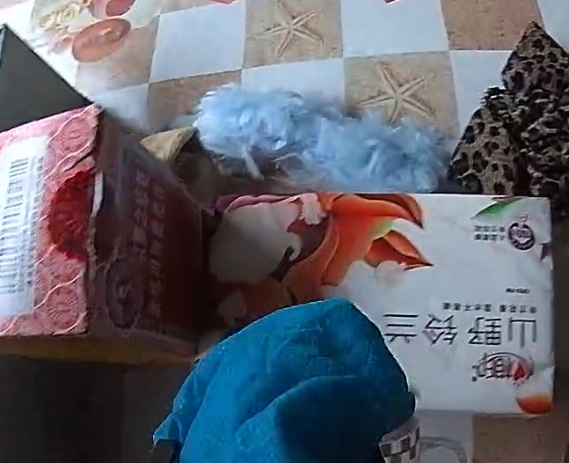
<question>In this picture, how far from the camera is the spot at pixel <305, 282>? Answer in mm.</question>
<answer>222 millimetres</answer>
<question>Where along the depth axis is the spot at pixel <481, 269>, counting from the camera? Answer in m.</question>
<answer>0.21 metres</answer>
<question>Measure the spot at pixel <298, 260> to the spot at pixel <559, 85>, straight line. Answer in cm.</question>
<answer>18 centimetres</answer>
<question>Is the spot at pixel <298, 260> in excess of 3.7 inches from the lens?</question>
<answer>Yes</answer>
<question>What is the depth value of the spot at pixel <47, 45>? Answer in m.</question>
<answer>0.39 metres</answer>
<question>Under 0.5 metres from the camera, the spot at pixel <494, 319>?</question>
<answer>Yes</answer>
